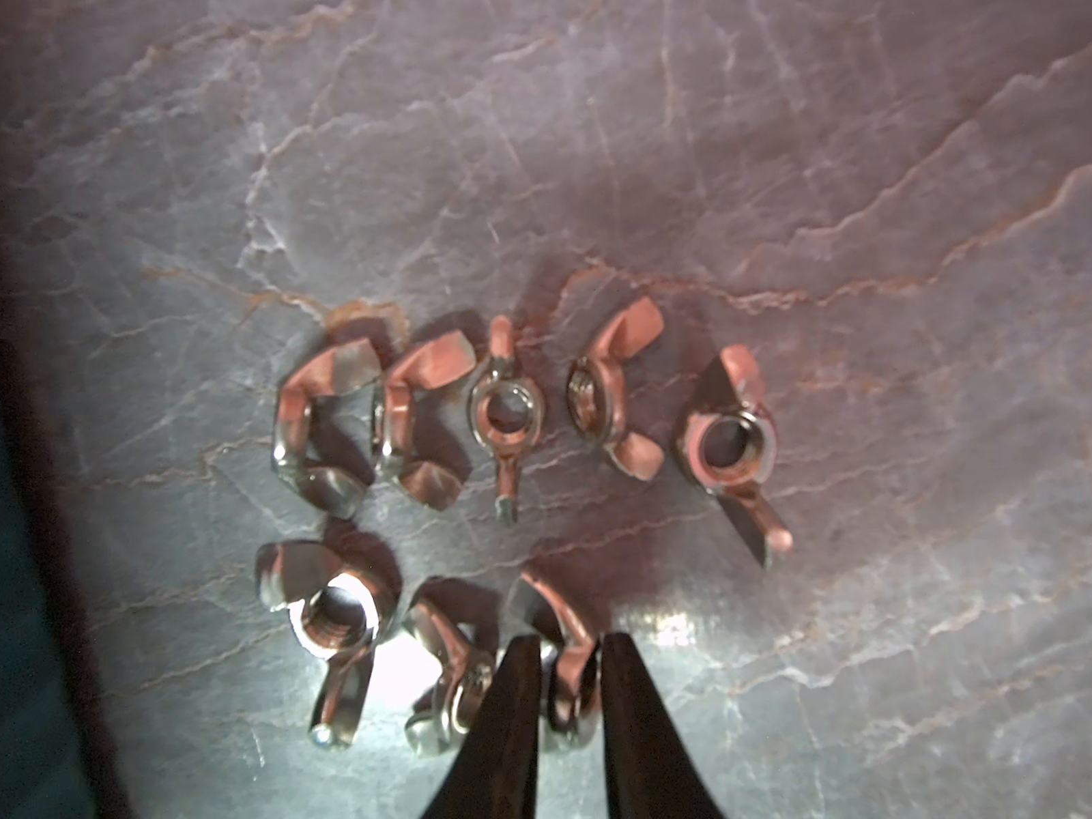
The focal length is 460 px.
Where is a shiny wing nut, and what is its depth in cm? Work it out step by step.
Position in the image: (743, 476)
Edges: (685, 472), (776, 450)
Apparent size = sqrt((776 - 685)^2 + (472 - 450)^2) = 94 px
Actual size: about 1.8 cm
Depth = focal length * actual size / apparent size = 460 * 1.8 / 94 = 8.8 cm
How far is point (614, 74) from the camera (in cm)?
8.7
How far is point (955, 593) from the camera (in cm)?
10.5
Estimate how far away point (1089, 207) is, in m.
0.093
